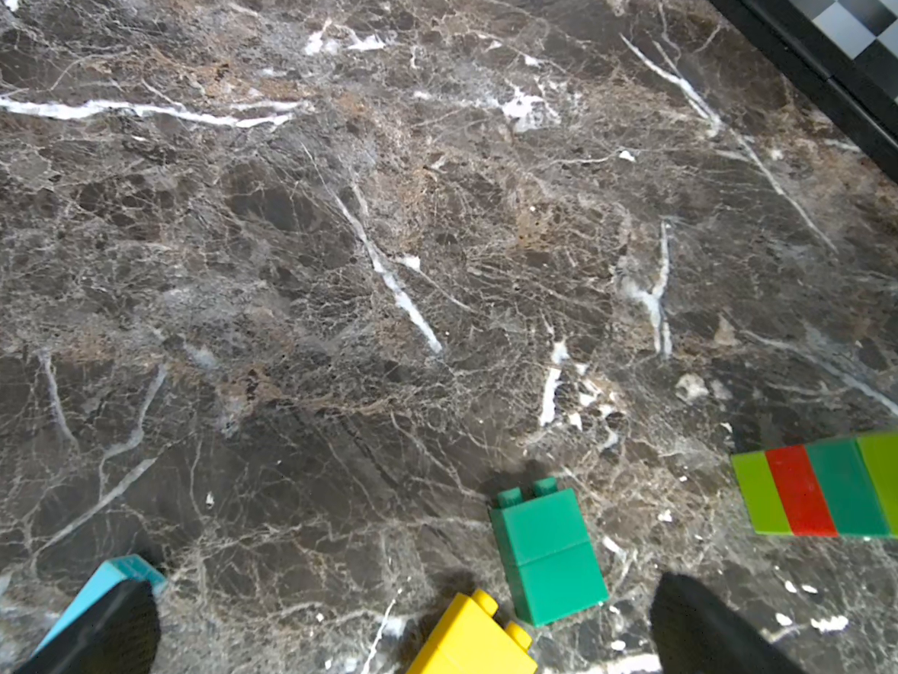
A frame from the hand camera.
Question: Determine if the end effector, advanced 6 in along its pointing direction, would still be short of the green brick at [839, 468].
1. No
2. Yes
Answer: 1

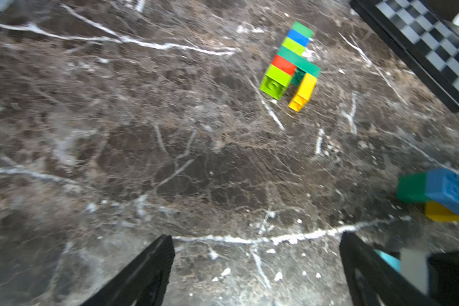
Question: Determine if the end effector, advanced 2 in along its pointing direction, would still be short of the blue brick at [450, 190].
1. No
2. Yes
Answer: 2

